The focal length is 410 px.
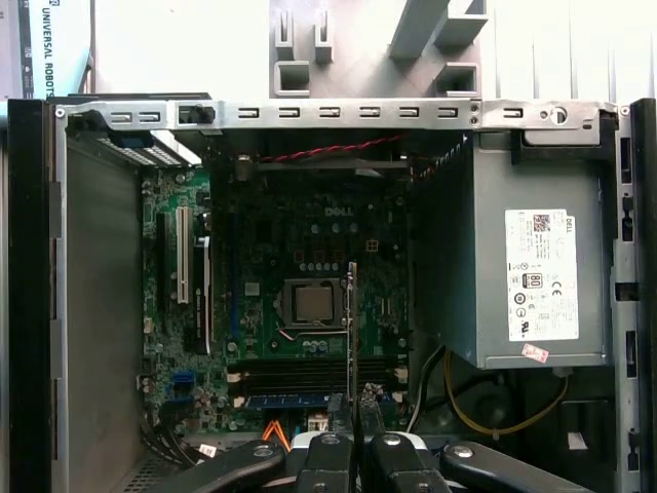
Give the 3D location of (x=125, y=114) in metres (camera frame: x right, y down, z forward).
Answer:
(-0.109, -0.074, 0.218)

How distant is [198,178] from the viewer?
37.5cm

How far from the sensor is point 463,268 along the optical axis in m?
0.259

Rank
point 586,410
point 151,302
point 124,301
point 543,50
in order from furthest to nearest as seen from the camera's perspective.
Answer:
point 543,50 → point 151,302 → point 124,301 → point 586,410

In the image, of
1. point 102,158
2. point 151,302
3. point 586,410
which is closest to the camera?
point 586,410

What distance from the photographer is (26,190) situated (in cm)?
21.6

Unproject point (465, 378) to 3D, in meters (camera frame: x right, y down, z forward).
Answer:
(0.133, 0.121, 0.389)

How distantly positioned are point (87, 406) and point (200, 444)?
0.375ft

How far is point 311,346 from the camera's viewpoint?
36.7 cm

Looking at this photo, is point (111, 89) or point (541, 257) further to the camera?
point (111, 89)

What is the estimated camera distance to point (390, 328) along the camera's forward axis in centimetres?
37.7

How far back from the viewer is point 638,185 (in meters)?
0.232

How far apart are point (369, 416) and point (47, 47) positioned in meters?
0.412

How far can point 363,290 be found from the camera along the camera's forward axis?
37.8cm

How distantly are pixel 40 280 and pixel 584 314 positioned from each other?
0.309 metres

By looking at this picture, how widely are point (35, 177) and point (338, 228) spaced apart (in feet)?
0.749

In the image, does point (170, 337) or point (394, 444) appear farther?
point (170, 337)

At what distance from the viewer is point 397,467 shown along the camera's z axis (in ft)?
0.323

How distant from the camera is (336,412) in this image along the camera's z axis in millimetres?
147

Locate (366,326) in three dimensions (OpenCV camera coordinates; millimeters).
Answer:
(37, 69, 377)

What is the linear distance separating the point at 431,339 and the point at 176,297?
0.785 feet

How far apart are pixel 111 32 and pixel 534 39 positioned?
1.361 feet
